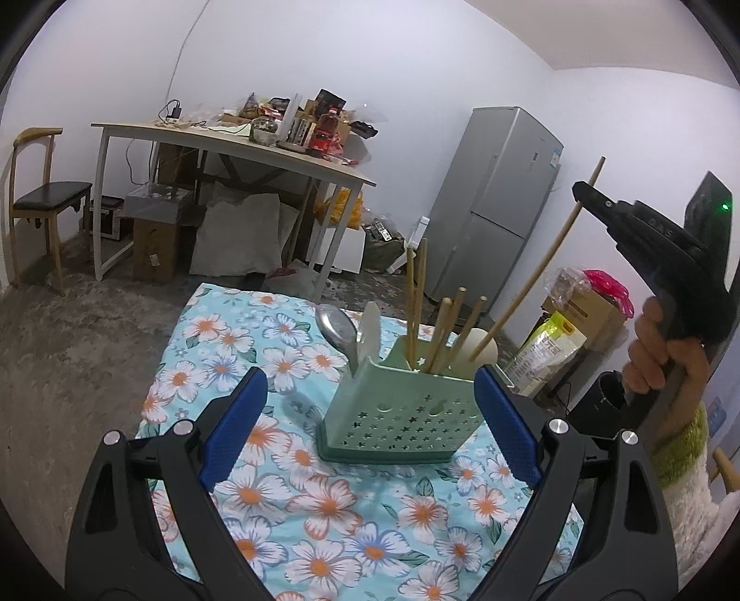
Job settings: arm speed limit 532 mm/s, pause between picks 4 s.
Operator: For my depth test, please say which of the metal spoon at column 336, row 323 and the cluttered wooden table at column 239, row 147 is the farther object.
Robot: The cluttered wooden table.
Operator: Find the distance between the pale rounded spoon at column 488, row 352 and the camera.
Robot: 27.5 centimetres.
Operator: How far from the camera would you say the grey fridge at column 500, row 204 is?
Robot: 184.8 centimetres.
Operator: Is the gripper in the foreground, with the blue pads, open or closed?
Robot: It's open.
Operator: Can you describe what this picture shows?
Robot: A green utensil holder with chopsticks and spoons stands on a flowered tablecloth in a cluttered room, while a hand-held gripper on the right holds a wooden stick and another gripper's jaws are in the foreground.
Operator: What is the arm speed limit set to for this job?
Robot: 532 mm/s
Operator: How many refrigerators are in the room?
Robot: There is one refrigerator.
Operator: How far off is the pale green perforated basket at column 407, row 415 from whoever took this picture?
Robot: 26.0 centimetres.
